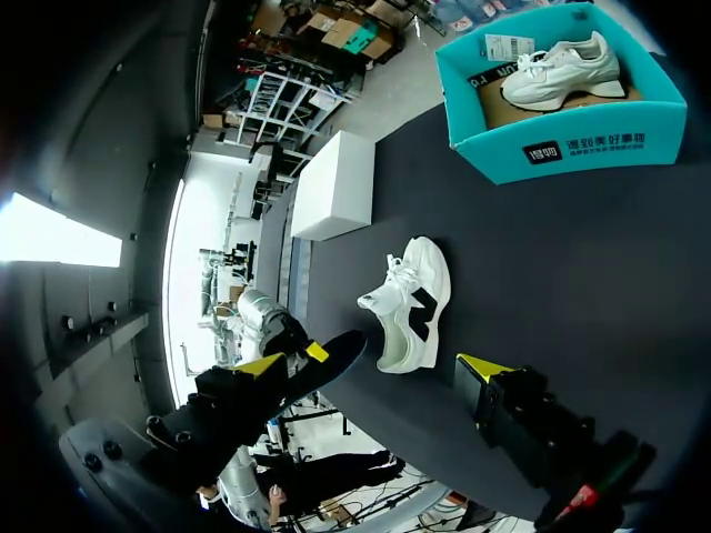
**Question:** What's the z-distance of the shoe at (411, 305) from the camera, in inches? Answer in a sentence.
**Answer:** The distance from the camera to the shoe at (411, 305) is 17.2in.

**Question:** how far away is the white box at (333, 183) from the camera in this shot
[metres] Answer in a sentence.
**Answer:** The white box at (333, 183) lies at roughly 0.630m from the camera.

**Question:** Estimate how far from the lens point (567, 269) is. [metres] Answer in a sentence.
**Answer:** Point (567, 269) lies at roughly 0.272m from the camera.

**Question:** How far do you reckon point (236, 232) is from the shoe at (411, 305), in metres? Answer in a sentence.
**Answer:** A straight line from point (236, 232) to the shoe at (411, 305) would be 4.060m long.

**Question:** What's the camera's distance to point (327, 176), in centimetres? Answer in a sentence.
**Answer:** In camera coordinates, point (327, 176) has a depth of 67.4cm.

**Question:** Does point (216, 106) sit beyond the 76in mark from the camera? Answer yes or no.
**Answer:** yes

